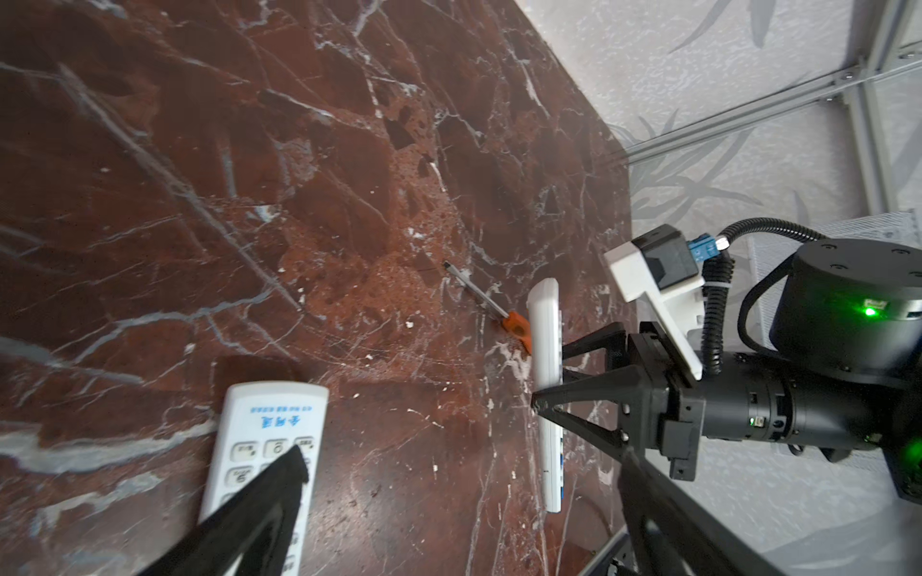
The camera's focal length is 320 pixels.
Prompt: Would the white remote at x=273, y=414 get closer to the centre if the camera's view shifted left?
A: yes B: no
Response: A

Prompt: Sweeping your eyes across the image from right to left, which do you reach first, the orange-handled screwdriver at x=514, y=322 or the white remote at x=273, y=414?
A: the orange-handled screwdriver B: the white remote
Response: A

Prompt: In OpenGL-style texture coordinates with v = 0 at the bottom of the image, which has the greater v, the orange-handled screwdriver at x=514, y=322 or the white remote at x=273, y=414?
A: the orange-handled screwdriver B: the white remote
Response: A

